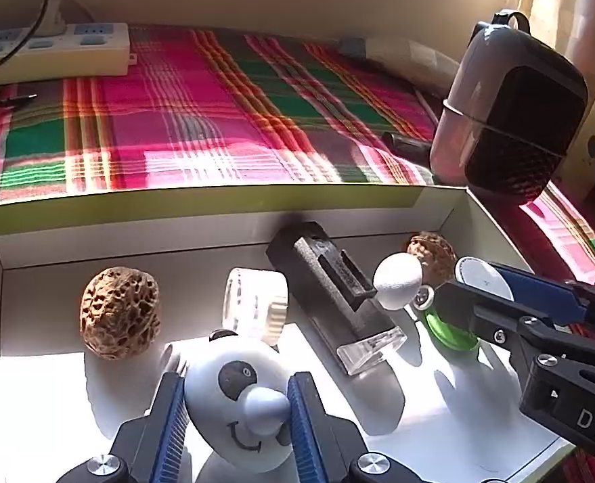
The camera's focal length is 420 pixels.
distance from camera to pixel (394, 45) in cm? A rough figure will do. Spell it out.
Forty-five centimetres.
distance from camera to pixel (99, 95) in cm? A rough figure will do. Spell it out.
Twenty-six centimetres.
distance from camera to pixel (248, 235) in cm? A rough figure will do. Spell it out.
Eighteen centimetres.
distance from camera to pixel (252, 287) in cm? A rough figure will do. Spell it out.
Fourteen centimetres.
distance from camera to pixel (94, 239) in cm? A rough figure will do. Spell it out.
Fifteen centimetres.
